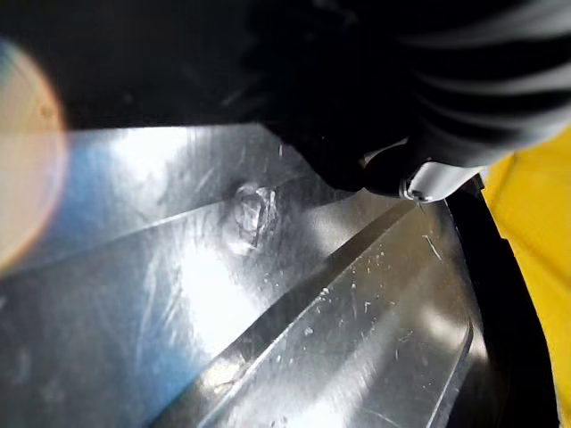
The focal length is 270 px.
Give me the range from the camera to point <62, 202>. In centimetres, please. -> 8.1 cm
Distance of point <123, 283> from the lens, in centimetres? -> 9.1 cm
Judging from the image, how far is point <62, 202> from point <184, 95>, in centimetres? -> 4.9 cm
